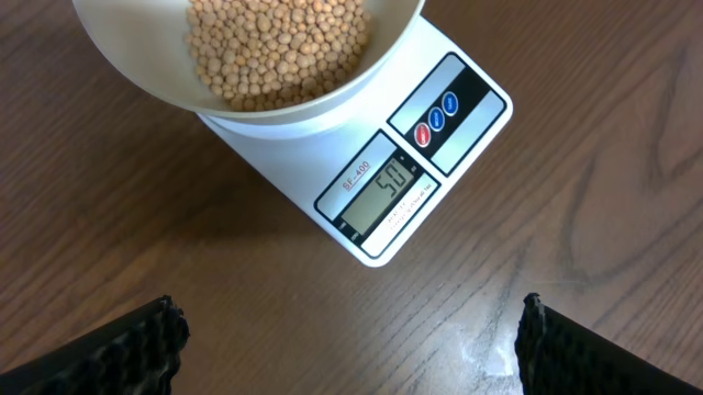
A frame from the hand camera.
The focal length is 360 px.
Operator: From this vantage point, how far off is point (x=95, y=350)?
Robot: 6.6 centimeters or so.
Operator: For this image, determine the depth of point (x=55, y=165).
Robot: Maybe 25.4 centimeters.
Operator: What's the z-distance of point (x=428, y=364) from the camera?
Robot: Depth: 24.2 centimeters.
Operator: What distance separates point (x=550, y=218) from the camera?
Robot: It's about 25.3 centimeters away.
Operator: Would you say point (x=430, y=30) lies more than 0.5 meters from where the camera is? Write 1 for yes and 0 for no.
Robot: 0
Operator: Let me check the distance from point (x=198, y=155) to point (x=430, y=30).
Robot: Just about 18.6 centimeters.
